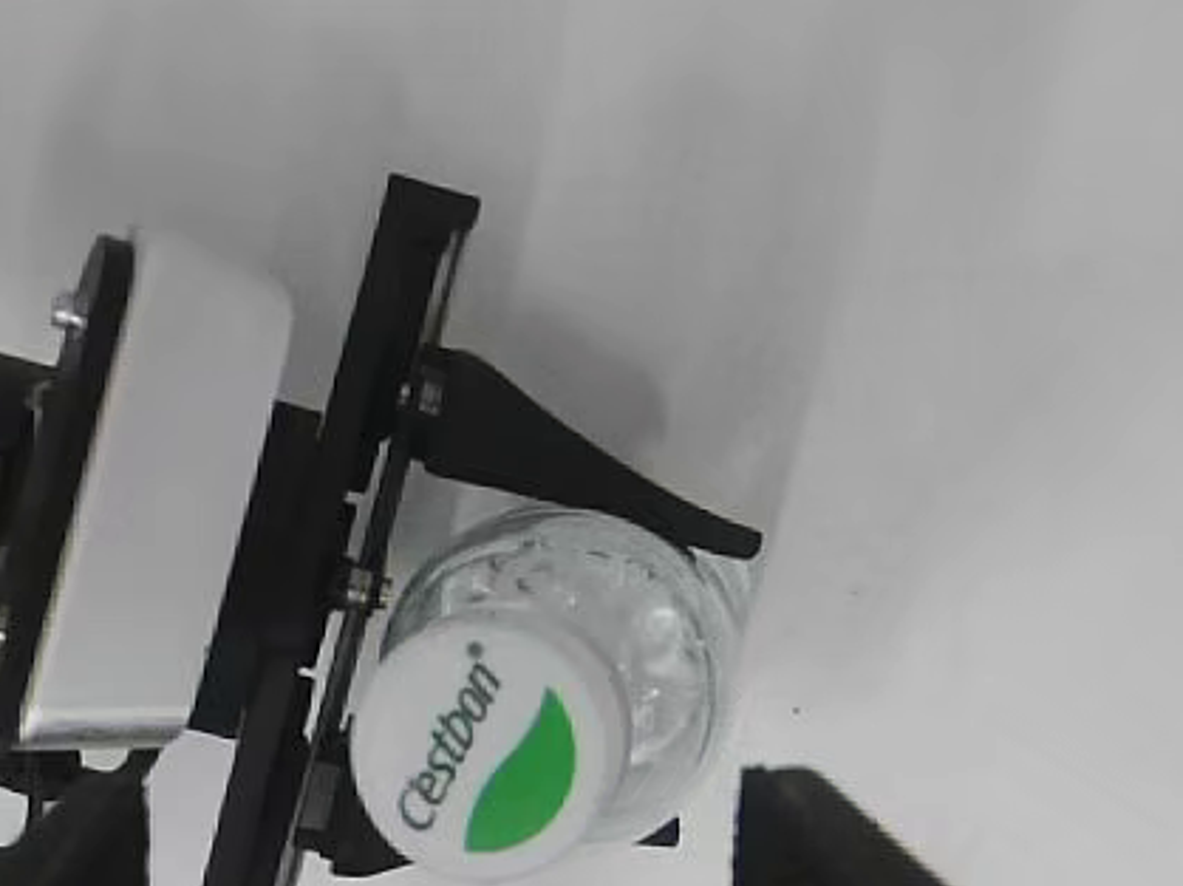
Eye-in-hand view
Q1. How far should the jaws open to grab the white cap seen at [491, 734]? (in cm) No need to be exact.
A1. 3 centimetres

